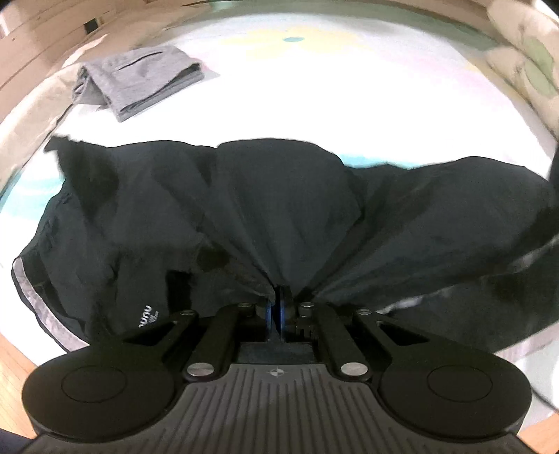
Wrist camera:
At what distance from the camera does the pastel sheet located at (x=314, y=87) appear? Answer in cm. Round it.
36 cm, roughly.

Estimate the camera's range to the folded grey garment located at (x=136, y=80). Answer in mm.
Around 358 mm.

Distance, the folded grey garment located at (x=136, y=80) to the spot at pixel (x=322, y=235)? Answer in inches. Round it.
18 in or so.

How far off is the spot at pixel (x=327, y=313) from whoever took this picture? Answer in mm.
Approximately 96 mm.

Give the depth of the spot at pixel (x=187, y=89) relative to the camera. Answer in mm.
The depth is 392 mm.

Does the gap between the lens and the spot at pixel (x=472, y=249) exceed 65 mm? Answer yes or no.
yes

